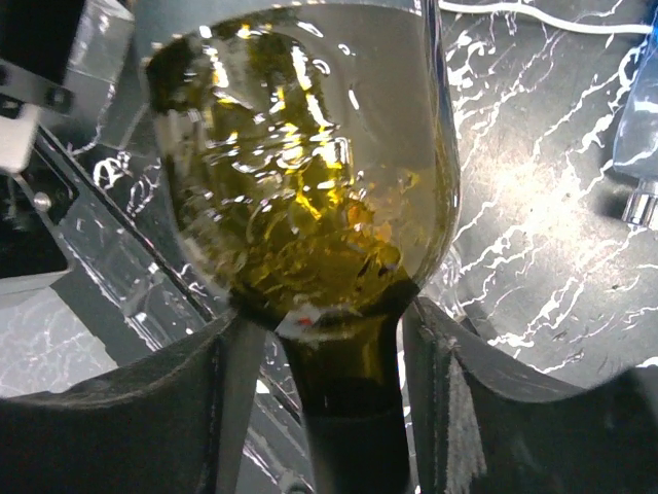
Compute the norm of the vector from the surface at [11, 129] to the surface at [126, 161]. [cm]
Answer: 34.0 centimeters.
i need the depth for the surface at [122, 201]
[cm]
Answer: 47.3 centimeters.
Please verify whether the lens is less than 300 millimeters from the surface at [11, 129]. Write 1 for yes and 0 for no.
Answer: 1
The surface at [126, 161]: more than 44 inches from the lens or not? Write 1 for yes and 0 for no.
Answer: 0
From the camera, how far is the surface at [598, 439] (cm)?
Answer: 4.1 centimeters.
